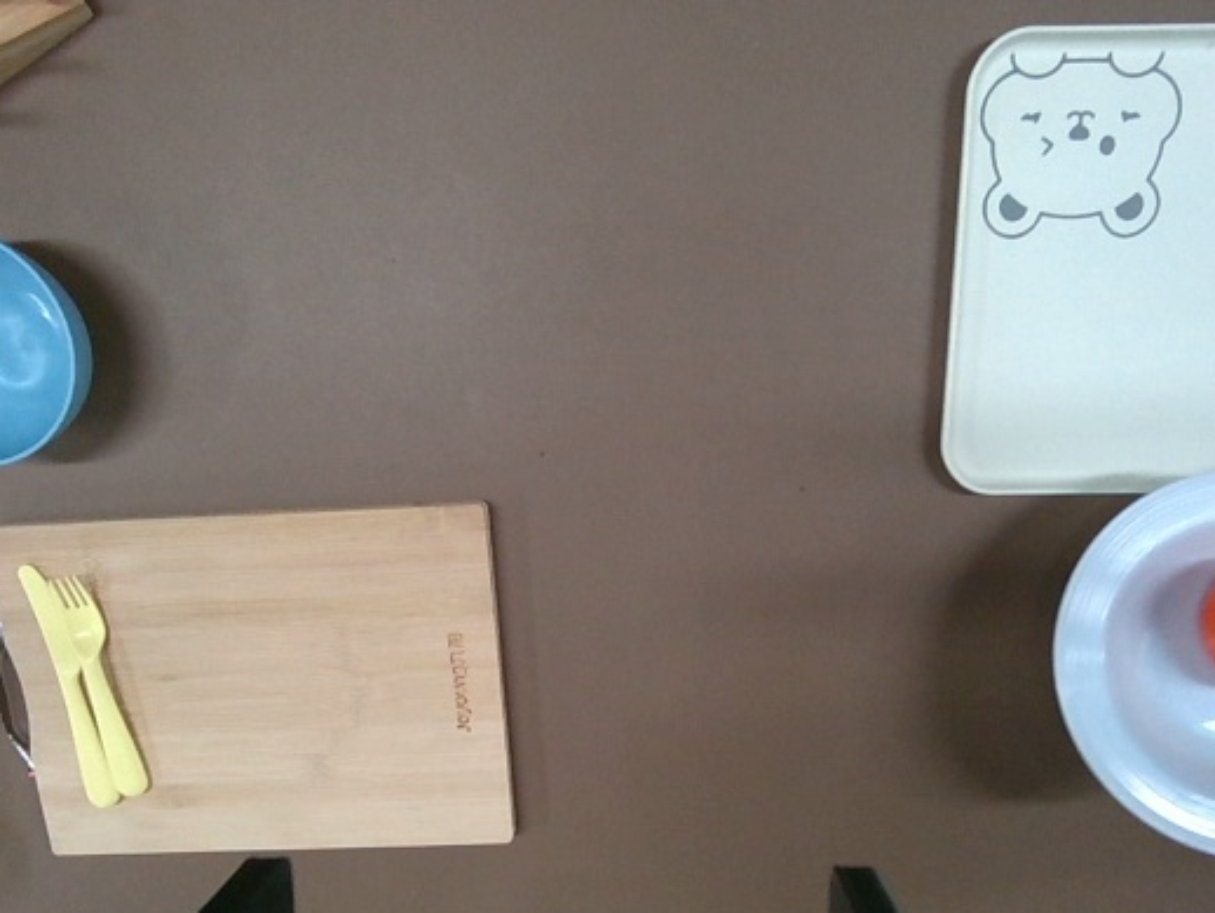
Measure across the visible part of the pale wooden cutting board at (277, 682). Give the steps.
True span ≈ 32.4 cm
Opposite edges: (24, 695), (500, 672)
Apparent span = √((500 − 24)² + (695 − 672)²) = 477 px
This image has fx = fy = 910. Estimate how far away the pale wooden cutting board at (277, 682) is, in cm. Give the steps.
Depth = focal length × true span / apparent span = 910 × 32.4 / 477 = 61.8 cm
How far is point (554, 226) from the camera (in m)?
0.546
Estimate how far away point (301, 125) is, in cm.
53.3
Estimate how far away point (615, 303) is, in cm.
55.6
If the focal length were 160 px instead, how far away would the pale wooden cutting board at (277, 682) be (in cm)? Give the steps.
Depth = focal length × true span / apparent span = 160 × 32.4 / 477 = 10.9 cm
